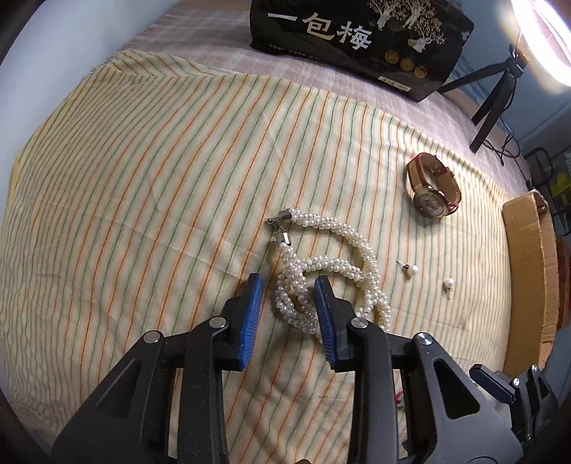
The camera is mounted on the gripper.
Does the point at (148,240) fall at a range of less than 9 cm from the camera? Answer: Nope.
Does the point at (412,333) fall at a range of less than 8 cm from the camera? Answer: Nope.
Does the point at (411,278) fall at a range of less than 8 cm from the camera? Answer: Nope.
